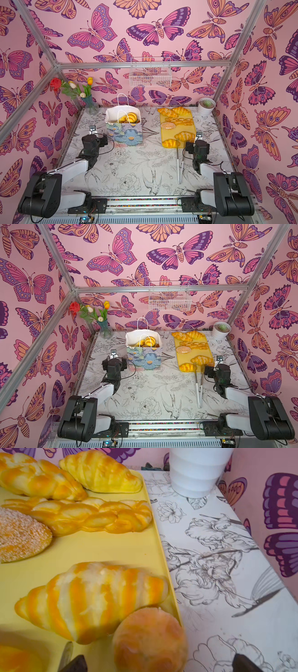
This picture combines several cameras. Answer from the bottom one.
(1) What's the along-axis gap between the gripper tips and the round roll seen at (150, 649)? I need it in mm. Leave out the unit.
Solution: 25
